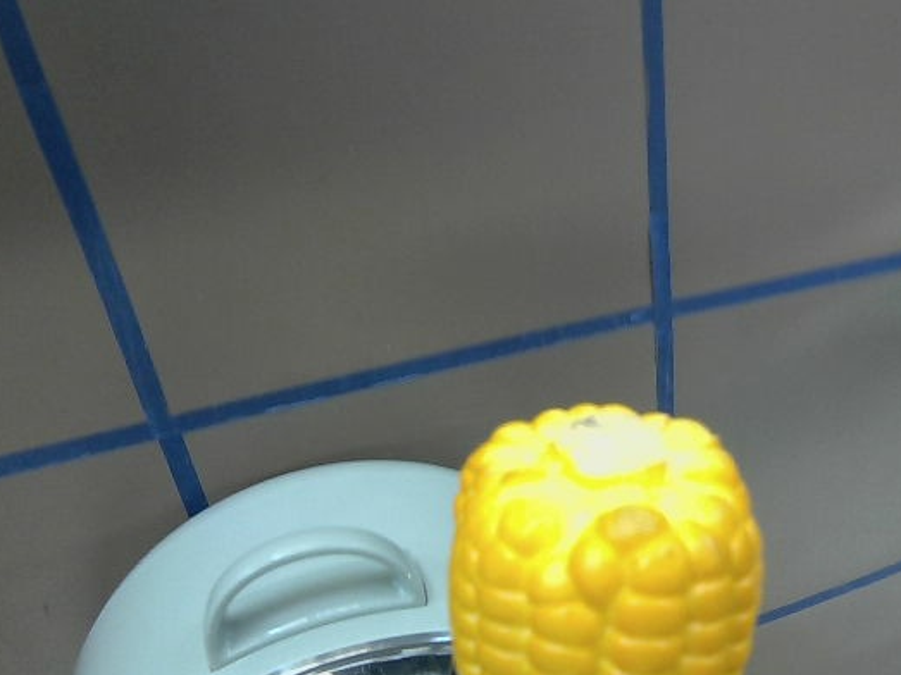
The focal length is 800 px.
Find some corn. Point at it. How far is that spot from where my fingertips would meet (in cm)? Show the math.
Where the fingertips would meet: at (577, 674), depth: about 16.0 cm
Corn: at (608, 570), depth: about 10.2 cm
Ahead = object depth - fingertip depth = 10.2 - 16.0 = -5.8 cm
Right of the fingertips: about 0.0 cm
Down from the fingertips: about -3.5 cm
Distance = sqrt(ahead^2 + right^2 + down^2) = sqrt((-5.8)^2 + 0.0^2 + (-3.5)^2) = 6.8 cm
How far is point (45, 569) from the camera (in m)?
0.357
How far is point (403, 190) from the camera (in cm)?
33.4
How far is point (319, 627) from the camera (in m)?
0.276
